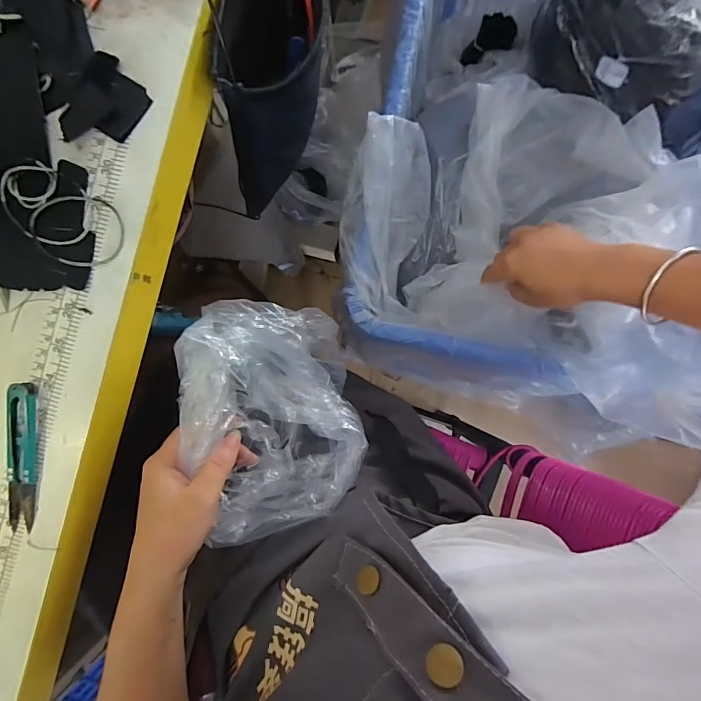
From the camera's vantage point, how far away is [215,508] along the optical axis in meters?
0.272

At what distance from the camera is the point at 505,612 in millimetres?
177

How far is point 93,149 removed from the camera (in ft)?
0.930

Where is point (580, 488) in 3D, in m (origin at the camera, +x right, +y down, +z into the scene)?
(0.192, 0.120, 0.344)

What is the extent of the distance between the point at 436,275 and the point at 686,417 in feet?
0.928

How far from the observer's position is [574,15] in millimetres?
494

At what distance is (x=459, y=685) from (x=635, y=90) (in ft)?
1.876

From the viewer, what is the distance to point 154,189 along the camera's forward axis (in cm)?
28.3

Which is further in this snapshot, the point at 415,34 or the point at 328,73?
the point at 328,73

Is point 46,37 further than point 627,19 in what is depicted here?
No

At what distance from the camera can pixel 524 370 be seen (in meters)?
0.444

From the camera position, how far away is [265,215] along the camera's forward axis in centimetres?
74.4

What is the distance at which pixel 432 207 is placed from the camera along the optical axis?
19.97 inches

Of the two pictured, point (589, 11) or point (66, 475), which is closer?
point (66, 475)

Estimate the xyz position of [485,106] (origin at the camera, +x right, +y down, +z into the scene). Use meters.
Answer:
(0.145, -0.262, 0.479)

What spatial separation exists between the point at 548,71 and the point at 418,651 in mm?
650

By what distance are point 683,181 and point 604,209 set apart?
63 millimetres

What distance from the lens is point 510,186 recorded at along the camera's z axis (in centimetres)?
53.3

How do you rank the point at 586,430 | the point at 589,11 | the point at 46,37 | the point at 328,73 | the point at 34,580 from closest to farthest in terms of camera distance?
the point at 34,580, the point at 46,37, the point at 589,11, the point at 586,430, the point at 328,73

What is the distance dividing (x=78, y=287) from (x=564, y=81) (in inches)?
23.58

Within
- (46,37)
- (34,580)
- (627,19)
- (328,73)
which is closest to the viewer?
(34,580)

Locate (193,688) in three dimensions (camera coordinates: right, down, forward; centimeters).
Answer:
(-13.3, 28.7, 31.0)

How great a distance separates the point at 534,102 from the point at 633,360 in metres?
0.321
